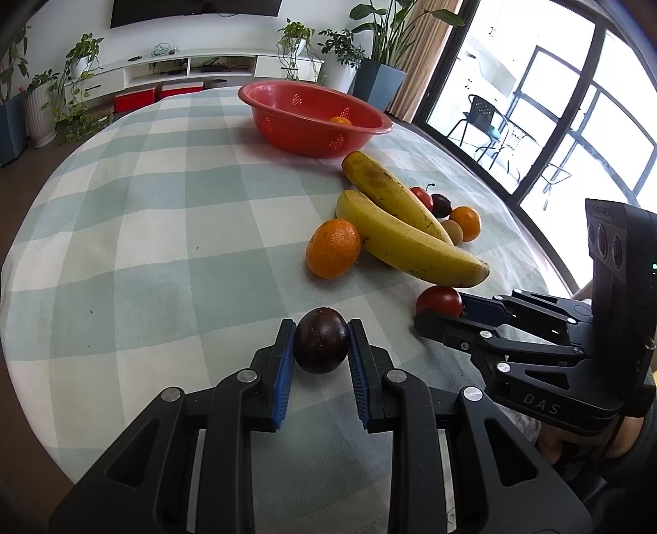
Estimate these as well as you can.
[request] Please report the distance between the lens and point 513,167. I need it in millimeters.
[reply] approx. 2521 mm
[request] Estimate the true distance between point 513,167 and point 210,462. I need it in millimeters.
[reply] approx. 3861 mm
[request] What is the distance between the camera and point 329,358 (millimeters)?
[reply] approx. 107 mm
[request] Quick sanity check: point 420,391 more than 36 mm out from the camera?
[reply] yes
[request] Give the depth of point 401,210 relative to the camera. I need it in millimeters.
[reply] approx. 222 mm
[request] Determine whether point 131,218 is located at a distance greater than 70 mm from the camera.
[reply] yes
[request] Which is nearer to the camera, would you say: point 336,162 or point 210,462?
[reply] point 210,462
